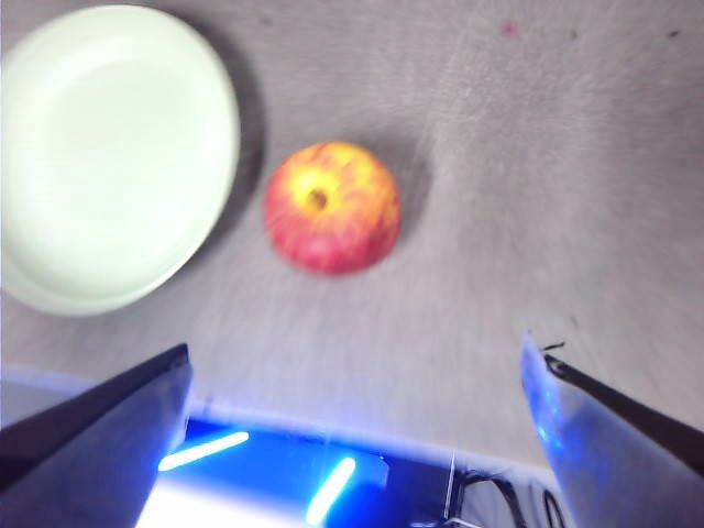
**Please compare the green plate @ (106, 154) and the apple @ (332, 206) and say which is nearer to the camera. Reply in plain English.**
Of the green plate @ (106, 154) and the apple @ (332, 206), the lower depth value goes to the apple.

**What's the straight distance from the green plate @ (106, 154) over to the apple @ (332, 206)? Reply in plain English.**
A straight line from the green plate @ (106, 154) to the apple @ (332, 206) would be 20.0 centimeters long.

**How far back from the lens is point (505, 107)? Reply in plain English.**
Relative to the camera, point (505, 107) sits at a depth of 29.9 centimeters.

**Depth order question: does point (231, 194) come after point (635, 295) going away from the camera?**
Yes.

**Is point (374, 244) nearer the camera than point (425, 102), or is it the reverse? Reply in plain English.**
Of the two, point (374, 244) and point (425, 102), the one nearest the camera is point (374, 244).

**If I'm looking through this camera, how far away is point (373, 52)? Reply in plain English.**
The distance from the camera to point (373, 52) is 32.0 centimeters.

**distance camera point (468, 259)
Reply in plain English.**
From the viewpoint of this photo, point (468, 259) is 29.5 centimeters away.

